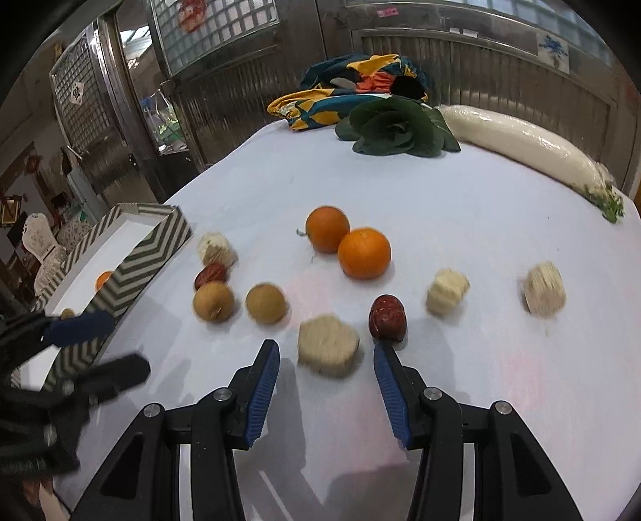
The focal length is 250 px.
1. What translation vector, in inches, points from the camera to the red date? Axes: x right, y down, z forward.
[1.3, 0.7, 4.8]
2. If the camera's axes are x right, y down, z forward, what are the coordinates of the pale chunk relative to the camera, in inches?
[0.1, 1.1, 4.5]
